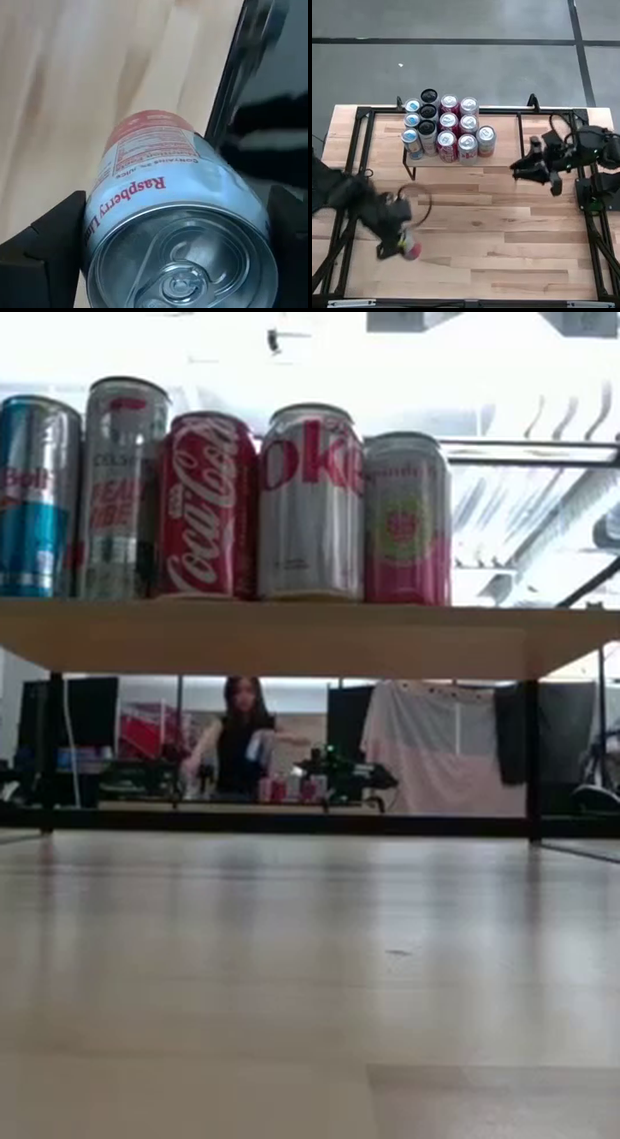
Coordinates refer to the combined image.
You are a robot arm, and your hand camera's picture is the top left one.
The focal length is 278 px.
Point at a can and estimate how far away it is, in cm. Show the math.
Pixel: (174, 223)
Opposite edges: (86, 208), (265, 208)
Span in the image = 265 - 86 = 179 px
Actual span ≈ 5.2 cm
Depth = focal length * actual span / span in the image = 278 * 5.2 / 179 = 8.1 cm
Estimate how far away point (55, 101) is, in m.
0.311
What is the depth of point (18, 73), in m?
0.297
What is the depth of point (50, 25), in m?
0.300
